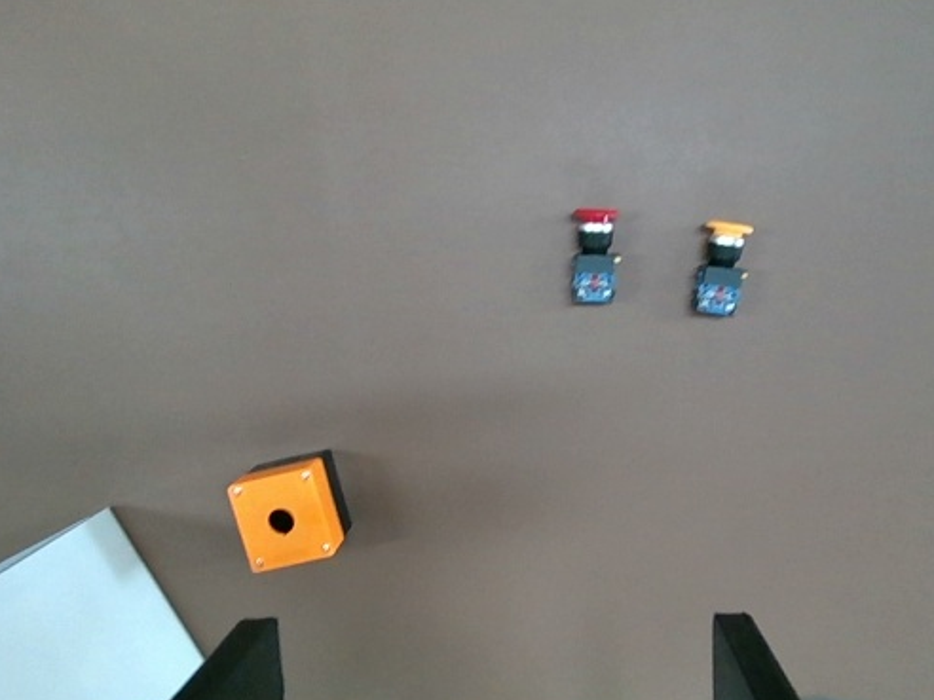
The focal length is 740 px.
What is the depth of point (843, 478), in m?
0.67
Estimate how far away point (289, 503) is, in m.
0.60
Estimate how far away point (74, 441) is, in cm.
65.4
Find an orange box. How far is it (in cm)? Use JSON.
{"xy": [289, 509], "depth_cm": 60.0}
